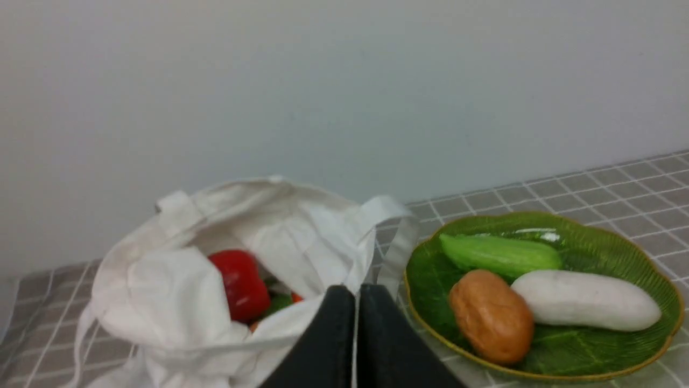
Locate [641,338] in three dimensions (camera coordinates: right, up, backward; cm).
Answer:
(25.9, -12.2, -43.0)

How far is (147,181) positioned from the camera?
61.5cm

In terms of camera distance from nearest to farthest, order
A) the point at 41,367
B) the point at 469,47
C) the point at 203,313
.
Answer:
the point at 203,313 → the point at 41,367 → the point at 469,47

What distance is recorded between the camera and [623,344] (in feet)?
1.43

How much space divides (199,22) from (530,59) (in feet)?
1.34

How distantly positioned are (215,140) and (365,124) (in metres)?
0.19

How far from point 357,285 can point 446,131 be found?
0.35 metres

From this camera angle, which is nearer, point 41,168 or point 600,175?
point 41,168

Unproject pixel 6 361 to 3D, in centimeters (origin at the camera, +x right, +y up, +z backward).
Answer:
(-35.3, -16.8, -50.3)

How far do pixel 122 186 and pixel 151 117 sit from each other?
0.338ft

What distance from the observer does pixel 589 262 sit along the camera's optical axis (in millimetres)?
523

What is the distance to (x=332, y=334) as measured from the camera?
8.9 centimetres

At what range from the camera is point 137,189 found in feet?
2.03

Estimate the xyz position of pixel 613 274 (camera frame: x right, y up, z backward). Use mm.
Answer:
(273, -76, -500)

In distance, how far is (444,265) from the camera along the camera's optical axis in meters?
0.56

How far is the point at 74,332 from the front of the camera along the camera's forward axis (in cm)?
53.4

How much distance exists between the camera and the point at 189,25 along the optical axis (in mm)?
529

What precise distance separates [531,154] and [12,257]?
0.72 metres

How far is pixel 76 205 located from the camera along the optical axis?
614mm

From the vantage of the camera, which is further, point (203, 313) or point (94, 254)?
point (94, 254)

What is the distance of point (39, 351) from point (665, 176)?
2.707 ft

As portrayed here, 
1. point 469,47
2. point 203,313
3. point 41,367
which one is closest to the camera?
point 203,313

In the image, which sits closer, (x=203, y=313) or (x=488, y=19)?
(x=203, y=313)
